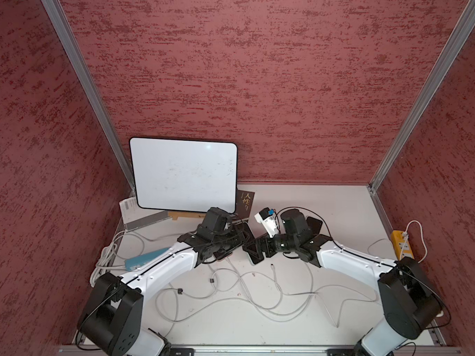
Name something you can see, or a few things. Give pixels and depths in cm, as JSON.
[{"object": "wooden board stand", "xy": [175, 215], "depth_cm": 108.8}, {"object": "dark book chinese title", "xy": [245, 198], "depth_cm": 116.0}, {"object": "grey flat box", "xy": [135, 218], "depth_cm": 108.6}, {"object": "white board black frame", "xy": [169, 174], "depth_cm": 100.7}]
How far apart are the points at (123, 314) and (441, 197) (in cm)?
100.4
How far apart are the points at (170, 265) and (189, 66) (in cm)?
67.5
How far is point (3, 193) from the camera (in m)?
0.587
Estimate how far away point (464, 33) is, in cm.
76.0
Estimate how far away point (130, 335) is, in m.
0.449
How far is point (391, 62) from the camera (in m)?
0.841
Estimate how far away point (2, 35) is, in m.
0.586
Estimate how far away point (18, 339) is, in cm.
63.2
